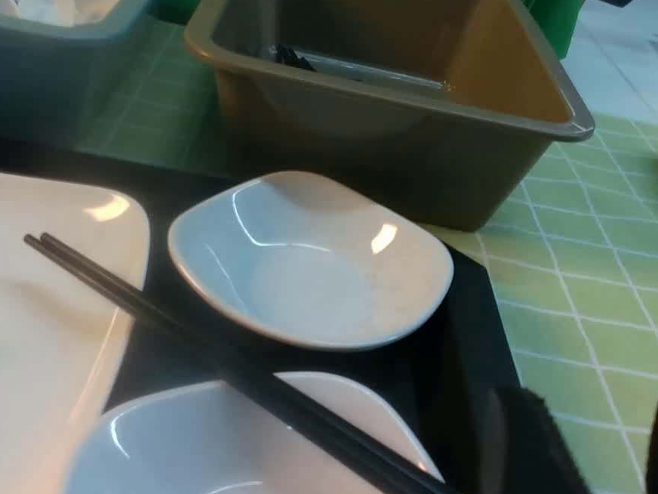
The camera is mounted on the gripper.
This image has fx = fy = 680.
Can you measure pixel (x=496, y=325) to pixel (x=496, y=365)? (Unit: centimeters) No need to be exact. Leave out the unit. 3
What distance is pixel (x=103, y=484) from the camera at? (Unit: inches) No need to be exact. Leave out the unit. 9
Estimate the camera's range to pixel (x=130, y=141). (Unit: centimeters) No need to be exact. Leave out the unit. 44
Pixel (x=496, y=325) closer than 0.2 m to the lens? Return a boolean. false
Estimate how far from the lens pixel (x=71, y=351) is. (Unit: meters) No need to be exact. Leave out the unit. 0.28
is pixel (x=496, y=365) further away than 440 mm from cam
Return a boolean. false
